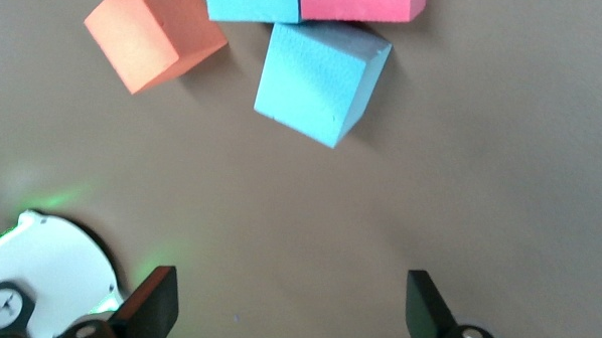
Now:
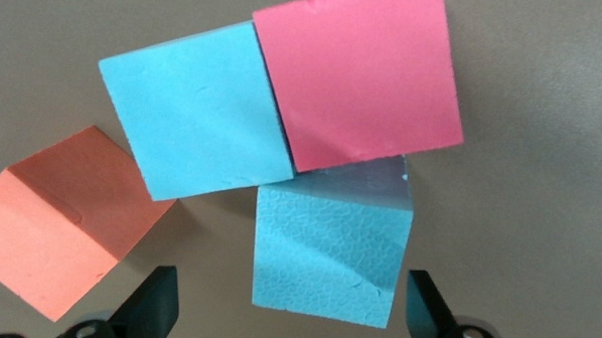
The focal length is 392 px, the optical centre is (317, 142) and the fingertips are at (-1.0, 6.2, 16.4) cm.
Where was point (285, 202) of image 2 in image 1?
[288, 37]
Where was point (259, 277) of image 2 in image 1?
[261, 88]
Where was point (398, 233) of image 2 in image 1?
[353, 76]
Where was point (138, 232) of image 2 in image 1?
[196, 50]
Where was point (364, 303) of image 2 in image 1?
[323, 123]
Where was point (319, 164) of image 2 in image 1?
[315, 15]
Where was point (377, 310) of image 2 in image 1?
[329, 130]
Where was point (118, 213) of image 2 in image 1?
[187, 31]
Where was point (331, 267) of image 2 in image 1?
[308, 92]
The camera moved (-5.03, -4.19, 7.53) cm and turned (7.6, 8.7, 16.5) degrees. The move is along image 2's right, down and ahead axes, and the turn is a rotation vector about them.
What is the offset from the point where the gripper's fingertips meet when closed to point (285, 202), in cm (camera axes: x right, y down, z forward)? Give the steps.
Same point in image 1: (288, 37)
Lens distortion: small
With the camera's turn undone = (288, 37) rotated by (-7.6, -8.7, -16.5) degrees = (208, 109)
Shift in y = 109 − 202 = -93 px
Pixels from centre = 109 − 142 = -33 px
Depth = (focal length × move down − pixels from centre × move ahead) / shift = (392 × (-4.19) − (-33) × 7.53) / (-93) = (-1642.48 − (-248.49)) / (-93) = -1393.99 / (-93) = 15.0 cm
Right of the camera = (x − centre x) × depth / focal length = (285 − 317) × 15.0 / 392 = -1.2 cm
Down from the camera = (y − centre y) × depth / focal length = (202 − 142) × 15.0 / 392 = 2.3 cm
From the fingertips = (right, down, depth) − fingertips = (-1.2, 2.3, 15.0) − (-1.0, 6.2, 16.4) = (-0.2, -3.9, -1.4) cm
Would the fingertips close on that exact spot? no
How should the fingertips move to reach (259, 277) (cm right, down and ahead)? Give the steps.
Same point in image 1: (261, 88)
Lens distortion: small
With the camera's turn undone = (261, 88) rotated by (-7.6, -8.7, -16.5) degrees = (194, 166)
Shift in y = 166 − 277 = -111 px
Pixels from centre = 166 − 142 = 24 px
Depth = (focal length × move down − pixels from centre × move ahead) / shift = (392 × (-4.19) − 24 × 7.53) / (-111) = (-1642.48 − 180.72) / (-111) = -1823.2 / (-111) = 16.4 cm
Right of the camera = (x − centre x) × depth / focal length = (259 − 317) × 16.4 / 392 = -2.4 cm
Down from the camera = (y − centre y) × depth / focal length = (277 − 142) × 16.4 / 392 = 5.6 cm
From the fingertips = (right, down, depth) − fingertips = (-2.4, 5.6, 16.4) − (-1.0, 6.2, 16.4) = (-1.4, -0.6, 0.0) cm
Would the fingertips close on that exact spot? yes
